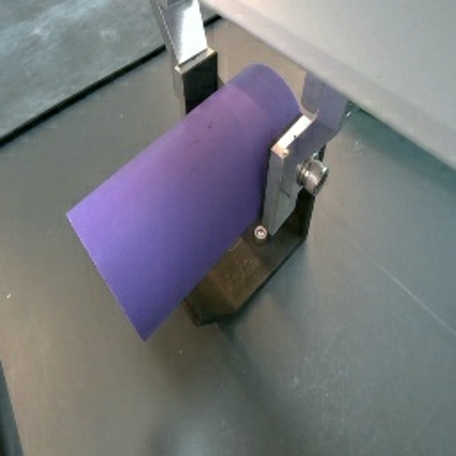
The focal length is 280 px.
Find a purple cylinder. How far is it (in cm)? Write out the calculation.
Pixel: (155, 227)
Endpoints: (103, 278), (291, 122)
Span in the image = √((291 - 103)² + (278 - 122)²) = 244 px
Actual span ≈ 9.9 cm
Depth = focal length × actual span / span in the image = 280 × 9.9 / 244 = 11.4 cm
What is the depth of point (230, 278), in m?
0.204
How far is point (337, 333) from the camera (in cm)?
18.6
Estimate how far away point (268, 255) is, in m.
0.211
